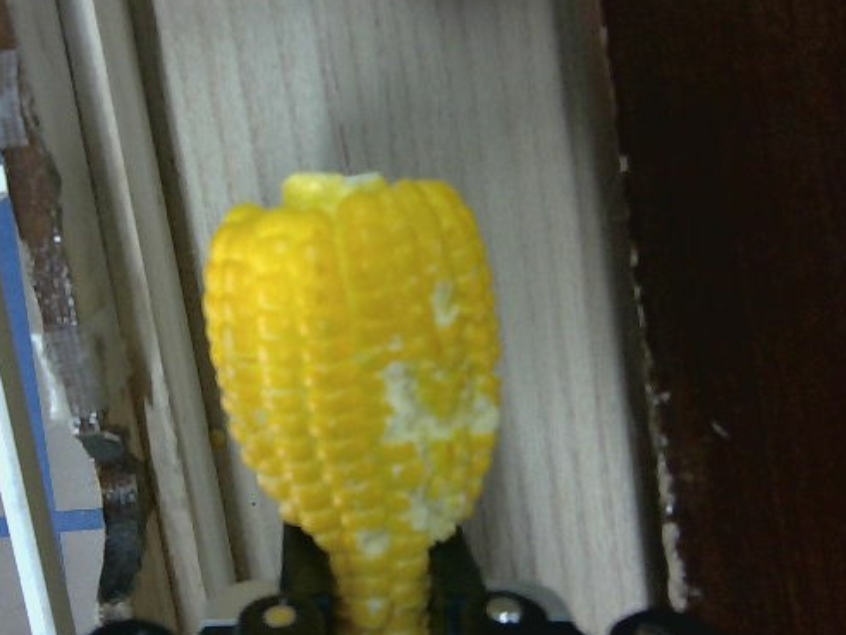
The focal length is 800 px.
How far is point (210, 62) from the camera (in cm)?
23.9
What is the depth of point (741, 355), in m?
0.176
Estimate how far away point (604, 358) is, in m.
0.248
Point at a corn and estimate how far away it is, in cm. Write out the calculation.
Position in the image: (353, 327)
Endpoints: (231, 422), (496, 422)
Apparent size = 496 - 231 = 265 px
Real size ≈ 4.5 cm
Depth = focal length × real size / apparent size = 800 × 4.5 / 265 = 13.6 cm
